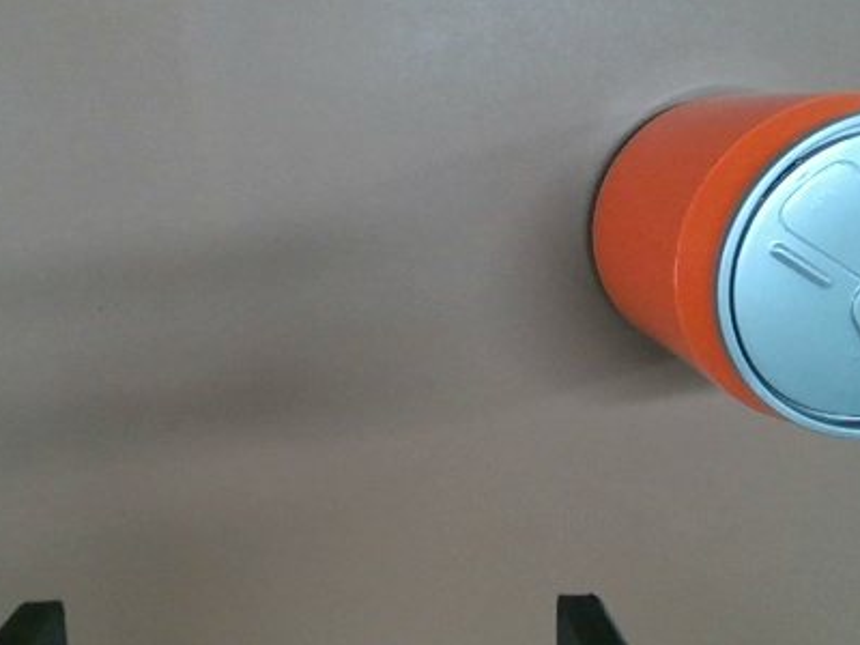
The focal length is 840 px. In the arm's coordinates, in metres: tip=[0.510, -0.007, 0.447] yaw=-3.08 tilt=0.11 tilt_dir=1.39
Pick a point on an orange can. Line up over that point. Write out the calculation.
Orange can: at (833, 254)
Spot straight below the gripper: (363, 253)
Offset right in the image ~ 0.228 m
Offset up in the image ~ 0.031 m
Image right, in the arm's axes = (cos(yaw), sin(yaw)) = (cos(-3.08), sin(-3.08)) = (-0.998, -0.062)
Image up, in the arm's axes = (-sin(yaw), cos(yaw)) = (0.062, -0.998)
Move = offset right * image right + offset up * image up = 0.228 * (-0.998, -0.062) + 0.031 * (0.062, -0.998) = (-0.226, -0.045) m
Goal = tip + move = (0.510, -0.007) + (-0.226, -0.045) = (0.284, -0.052) m
Distance to move = sqrt((-0.226)**2 + (-0.045)**2) = 0.230 m
Lined up already (within 0.02 m)? 0.230 >= 0.02, so no
